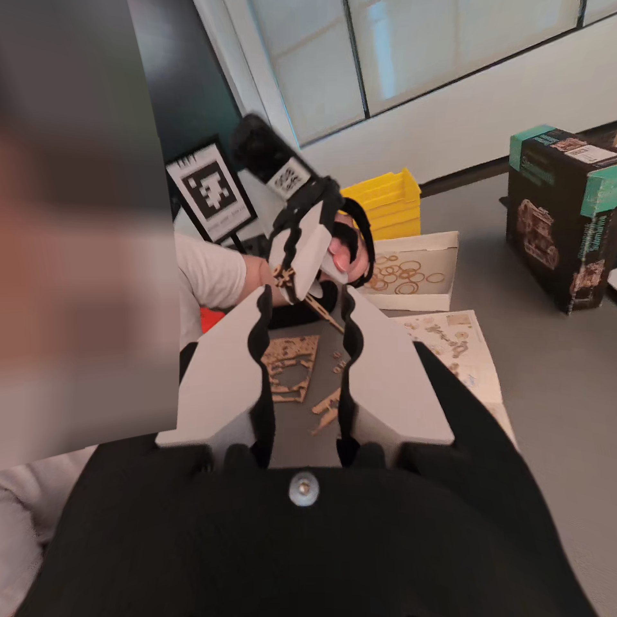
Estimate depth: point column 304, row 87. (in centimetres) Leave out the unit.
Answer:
236.5
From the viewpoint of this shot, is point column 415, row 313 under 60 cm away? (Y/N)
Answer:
Y.
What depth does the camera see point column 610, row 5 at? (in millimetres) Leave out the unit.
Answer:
1818
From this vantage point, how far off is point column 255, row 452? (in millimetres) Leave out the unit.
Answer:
317
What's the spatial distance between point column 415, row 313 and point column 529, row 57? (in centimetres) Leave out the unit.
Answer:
293.1
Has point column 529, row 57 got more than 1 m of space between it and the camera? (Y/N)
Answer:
Y.
